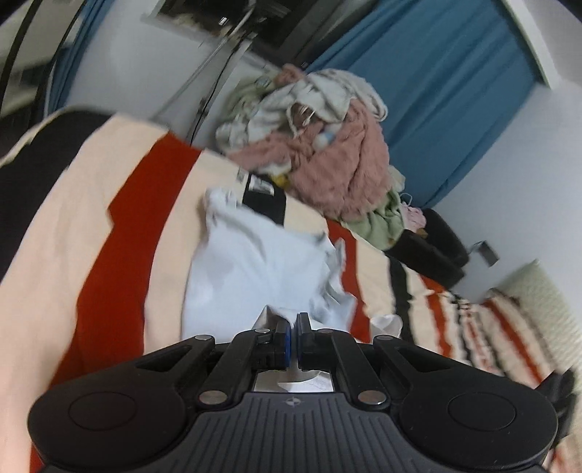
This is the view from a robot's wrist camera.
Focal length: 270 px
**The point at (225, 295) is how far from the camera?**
That's 32.5 cm.

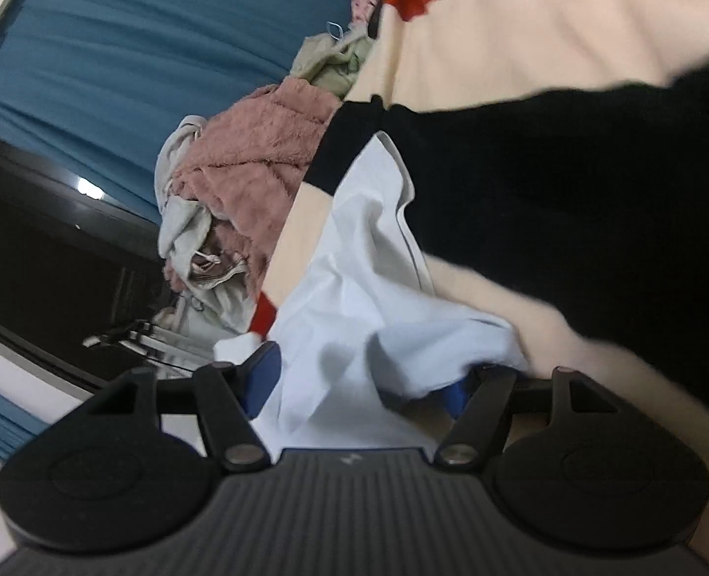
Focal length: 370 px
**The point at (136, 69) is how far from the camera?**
That's 113.4 cm.

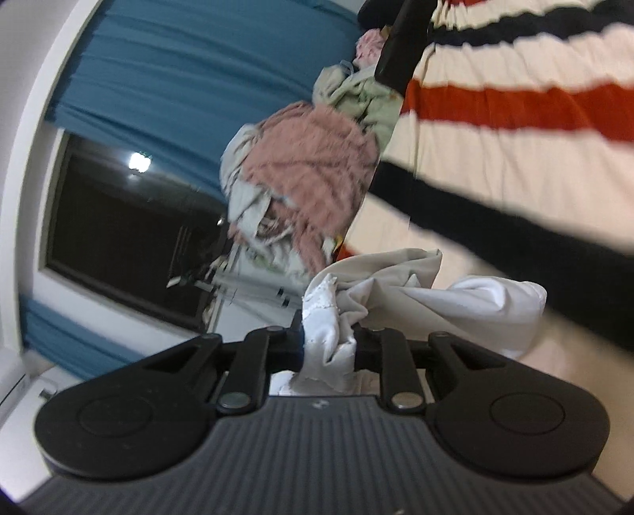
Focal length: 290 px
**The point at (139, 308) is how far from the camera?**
That's 176.7 cm.

